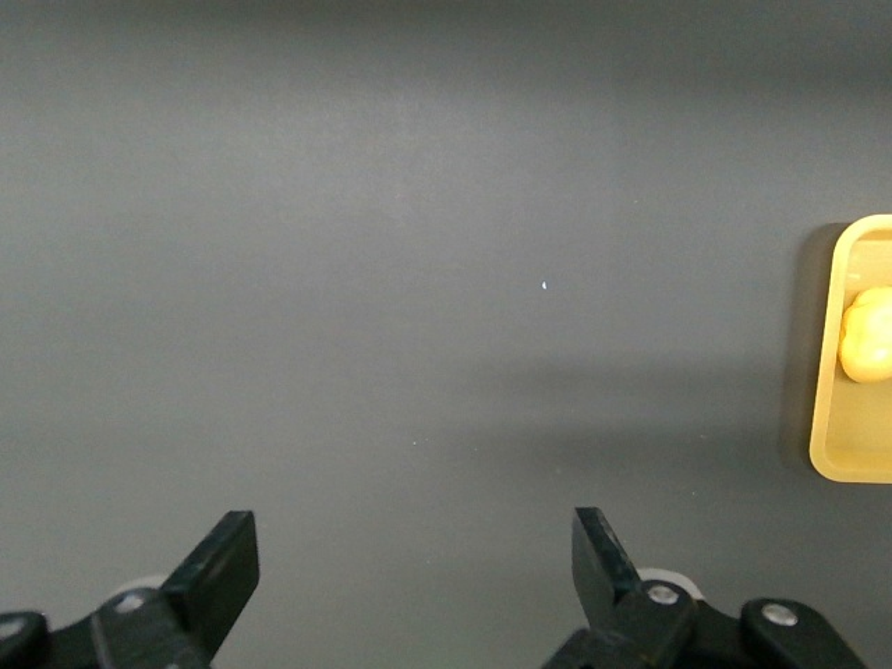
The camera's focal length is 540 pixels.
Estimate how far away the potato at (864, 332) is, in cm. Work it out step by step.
Real size: about 8.8 cm
Opposite edges: (864, 291), (864, 382)
Size in the image = 382 - 291 = 91 px
Depth = focal length * real size / size in the image = 540 * 8.8 / 91 = 52.2 cm
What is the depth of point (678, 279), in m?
0.54
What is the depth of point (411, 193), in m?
0.54
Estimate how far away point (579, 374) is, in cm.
56.5
